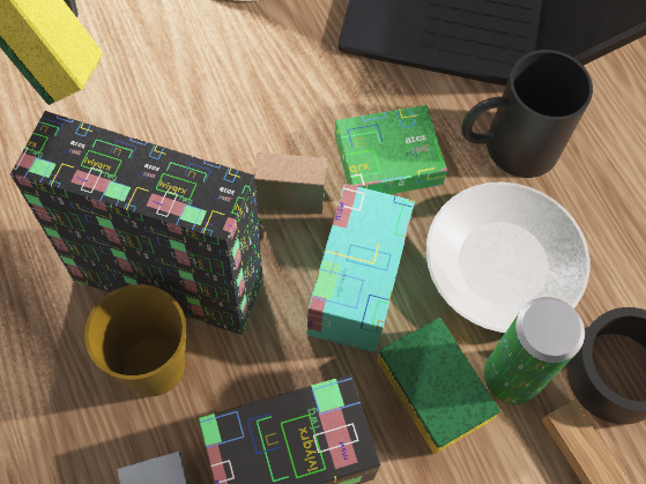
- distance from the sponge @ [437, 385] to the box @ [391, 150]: 23.3 centimetres
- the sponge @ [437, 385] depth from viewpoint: 75.8 centimetres
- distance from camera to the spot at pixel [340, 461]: 69.4 centimetres
